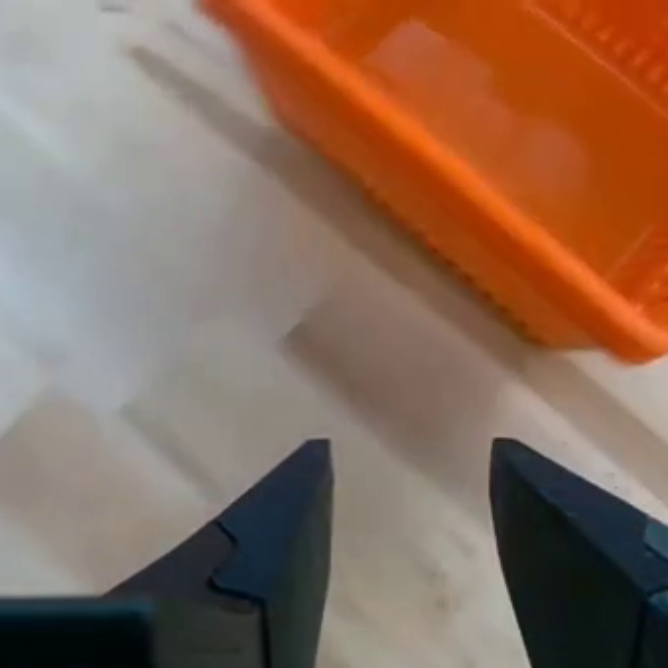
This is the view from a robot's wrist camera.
Query: The orange basket at pixel (594,138) — how far ahead of the fingertips along the approach axis? Tell me briefly.
Result: About 14.5 cm along the axis.
Query: To grab the orange basket at pixel (594,138), do I steer left or right? Tell me briefly.
Result: From what I can see, right.
Query: Which direction, up or down in its own view, must the hand go to point right at the orange basket at pixel (594,138)? Tell me briefly.
Result: The gripper should go up.
